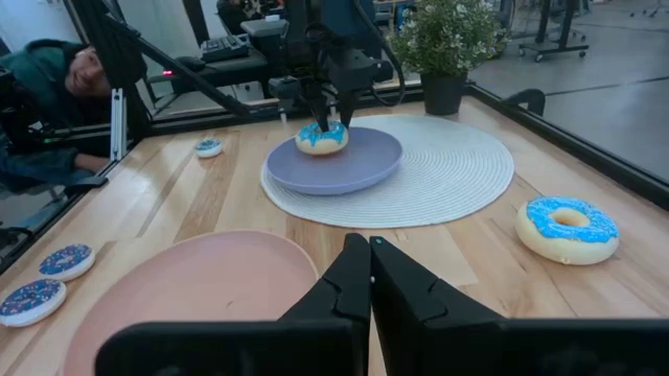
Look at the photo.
Question: From the camera's view, to which side is the gripper displaced from the dark blue sprinkled donut near (66, 257), left or right?
Answer: right

Question: Dragging the mouse pointer from the small white donut near (317, 142) to the dark blue sprinkled donut near (66, 257) in this image, which way would it move, left or right?
Answer: left

Question: If the robot kept only the right half of the image, would the pink plate near (231, 276) still be visible?
Answer: no

